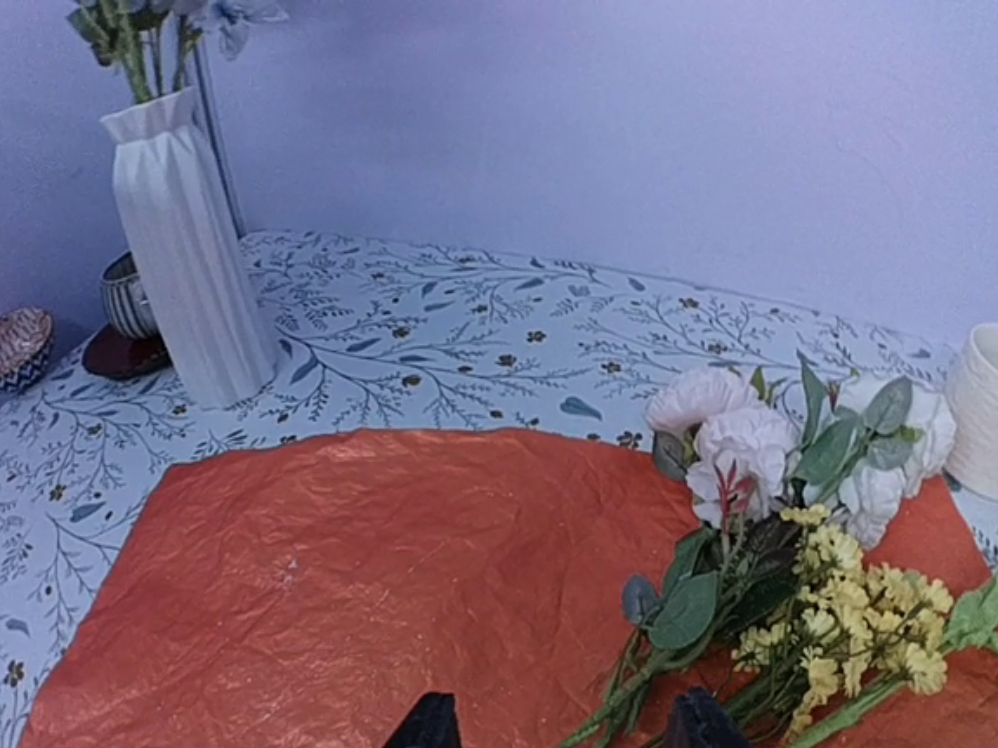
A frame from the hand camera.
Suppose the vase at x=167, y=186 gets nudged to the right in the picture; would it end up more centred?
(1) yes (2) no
1
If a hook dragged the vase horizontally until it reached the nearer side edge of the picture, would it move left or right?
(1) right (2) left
2
